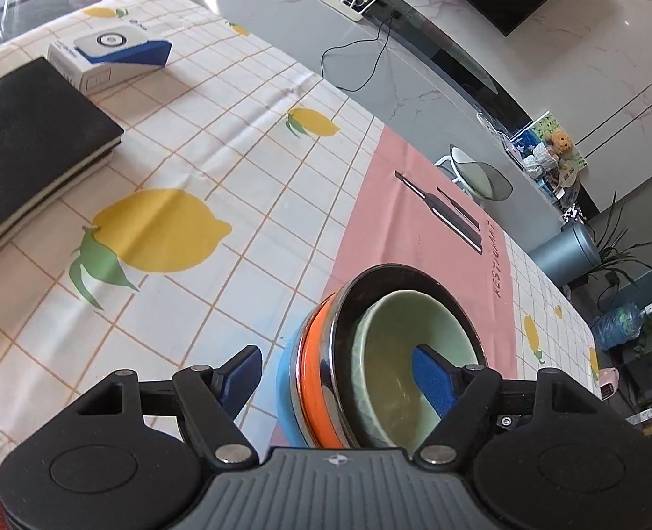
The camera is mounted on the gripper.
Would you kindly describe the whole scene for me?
A black gripper with blue pads is positioned at a nested stack of bowls on a table covered with a lemon-patterned, checked cloth. A black book and a small white and blue box lie on the table to the left. In the background there are a pale tiled floor, a potted plant and some assorted household items.
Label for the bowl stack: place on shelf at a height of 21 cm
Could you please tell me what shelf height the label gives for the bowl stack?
21 cm
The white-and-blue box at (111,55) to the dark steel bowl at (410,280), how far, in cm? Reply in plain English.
Measured in 3D, the distance from the white-and-blue box at (111,55) to the dark steel bowl at (410,280) is 31.0 centimetres.
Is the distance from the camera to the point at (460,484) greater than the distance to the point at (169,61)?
no
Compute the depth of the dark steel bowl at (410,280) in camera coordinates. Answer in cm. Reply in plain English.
The depth at the dark steel bowl at (410,280) is 18.9 centimetres.
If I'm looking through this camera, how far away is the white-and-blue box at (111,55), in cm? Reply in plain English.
The distance between the camera and the white-and-blue box at (111,55) comes out to 22.6 centimetres.
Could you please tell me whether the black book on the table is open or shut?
It is shut.
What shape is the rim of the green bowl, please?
The rim of the green bowl is round.
